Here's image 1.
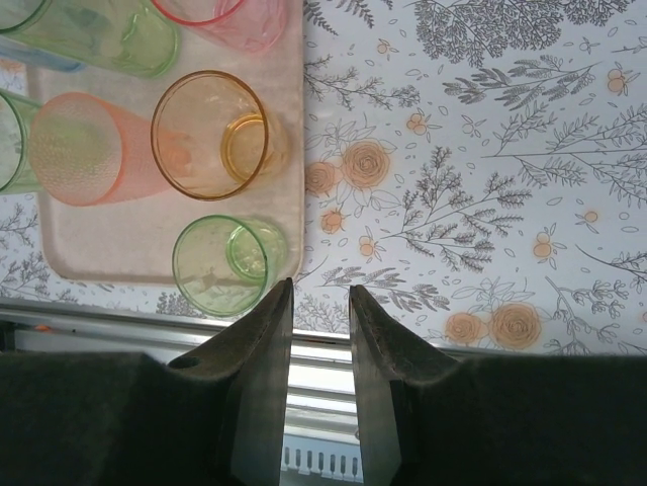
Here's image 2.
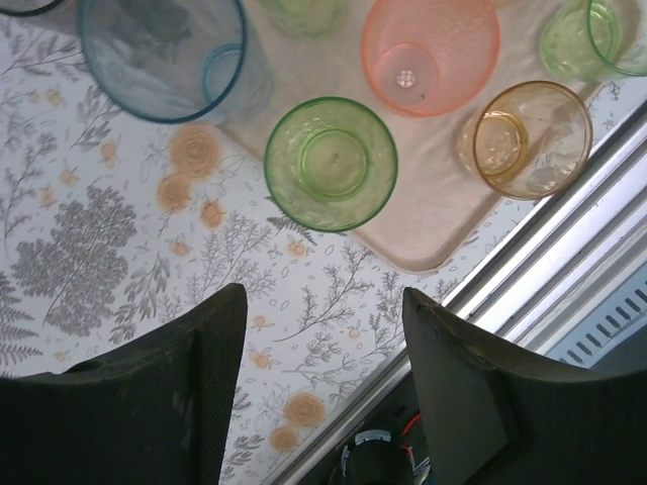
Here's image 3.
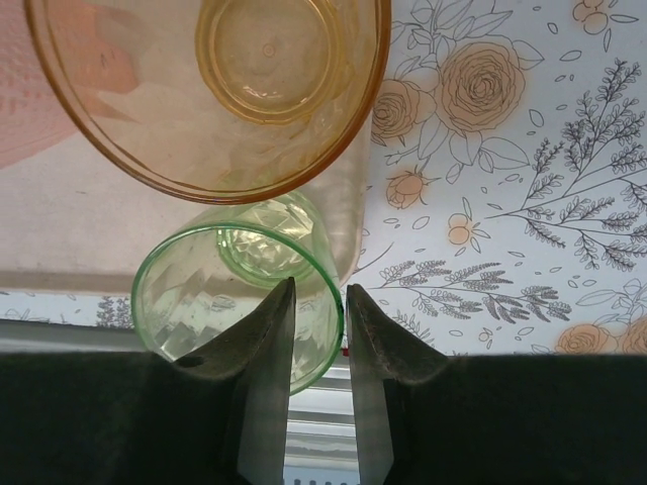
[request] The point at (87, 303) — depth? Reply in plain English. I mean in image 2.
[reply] Estimated at 38.1 centimeters.
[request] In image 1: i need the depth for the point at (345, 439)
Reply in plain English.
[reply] Estimated at 36.4 centimeters.
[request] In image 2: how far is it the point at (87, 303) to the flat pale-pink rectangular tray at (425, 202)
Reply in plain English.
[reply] ~33.1 centimeters
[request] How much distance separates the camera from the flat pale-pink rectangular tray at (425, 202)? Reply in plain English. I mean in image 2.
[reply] About 33.6 centimeters from the camera.
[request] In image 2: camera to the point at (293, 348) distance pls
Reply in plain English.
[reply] The camera is 37.8 centimeters from the point at (293, 348).
